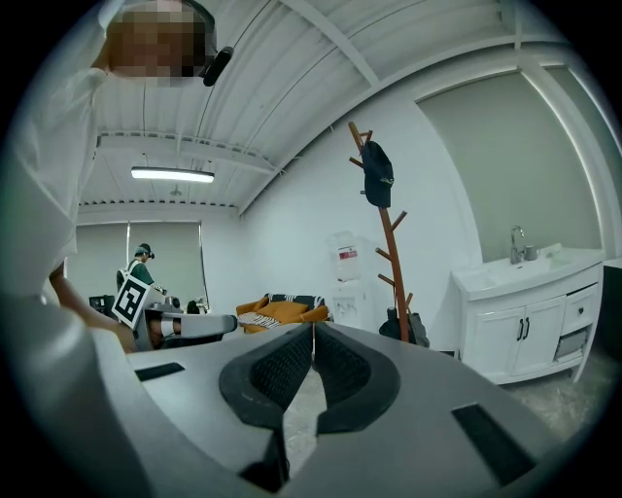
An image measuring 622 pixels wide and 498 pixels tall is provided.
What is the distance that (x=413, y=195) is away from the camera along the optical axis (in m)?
1.083

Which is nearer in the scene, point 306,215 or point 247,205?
point 306,215

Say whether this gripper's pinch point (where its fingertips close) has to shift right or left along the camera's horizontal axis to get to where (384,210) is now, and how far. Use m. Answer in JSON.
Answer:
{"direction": "right", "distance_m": 0.294}

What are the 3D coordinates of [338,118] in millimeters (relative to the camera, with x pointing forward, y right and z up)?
(1436, 323, 1609)

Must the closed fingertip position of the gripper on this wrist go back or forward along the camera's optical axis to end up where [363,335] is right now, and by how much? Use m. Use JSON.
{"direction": "back", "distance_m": 0.023}

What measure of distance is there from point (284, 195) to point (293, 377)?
259.6 centimetres

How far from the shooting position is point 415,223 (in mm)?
1090

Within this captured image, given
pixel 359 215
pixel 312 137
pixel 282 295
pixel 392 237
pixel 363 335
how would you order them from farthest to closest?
pixel 282 295 → pixel 312 137 → pixel 359 215 → pixel 392 237 → pixel 363 335

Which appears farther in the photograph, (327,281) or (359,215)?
(327,281)

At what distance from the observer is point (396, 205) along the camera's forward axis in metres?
1.200

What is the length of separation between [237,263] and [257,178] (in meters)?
2.110

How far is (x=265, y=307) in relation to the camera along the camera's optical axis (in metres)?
2.372

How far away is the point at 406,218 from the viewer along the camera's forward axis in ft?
3.740

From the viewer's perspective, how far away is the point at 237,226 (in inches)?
144.78

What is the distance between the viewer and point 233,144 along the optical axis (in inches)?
68.80

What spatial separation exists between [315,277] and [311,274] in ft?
0.256

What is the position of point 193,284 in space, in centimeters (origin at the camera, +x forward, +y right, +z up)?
(288.0, -281.0, -84.0)

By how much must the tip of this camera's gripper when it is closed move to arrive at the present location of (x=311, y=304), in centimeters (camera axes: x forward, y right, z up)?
(179.2, -0.5, -69.7)

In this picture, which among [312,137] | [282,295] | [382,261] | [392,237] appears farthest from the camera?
[282,295]

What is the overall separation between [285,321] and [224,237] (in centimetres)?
281.0

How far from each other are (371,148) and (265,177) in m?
2.543

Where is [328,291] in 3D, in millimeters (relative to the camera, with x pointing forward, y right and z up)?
(1781, 206, -526)

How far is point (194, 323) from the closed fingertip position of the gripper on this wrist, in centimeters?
15.2

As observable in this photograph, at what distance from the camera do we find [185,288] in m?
2.730

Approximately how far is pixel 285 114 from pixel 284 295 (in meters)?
2.683

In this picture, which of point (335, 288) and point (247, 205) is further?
point (247, 205)

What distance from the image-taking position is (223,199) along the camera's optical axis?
317.6cm
